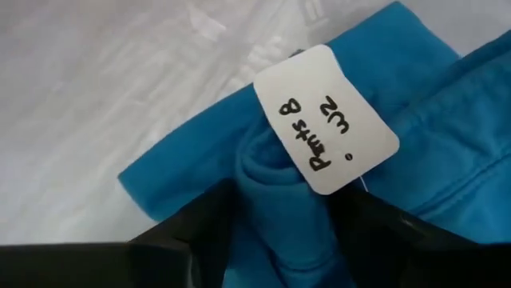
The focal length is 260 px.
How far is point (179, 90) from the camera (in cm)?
11.9
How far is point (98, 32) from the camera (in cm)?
11.6
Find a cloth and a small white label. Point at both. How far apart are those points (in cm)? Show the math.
Cloth: pixel (449, 130), depth: about 10.5 cm
Small white label: pixel (336, 136), depth: about 9.7 cm
Difference across the image: about 4.9 cm
Depth difference = 10.5 - 9.7 = 0.8 cm
Straight-line distance = sqrt(difference across the image^2 + depth difference^2) = sqrt(4.9^2 + 0.8^2) = 5.0 cm
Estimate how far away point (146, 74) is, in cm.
11.8
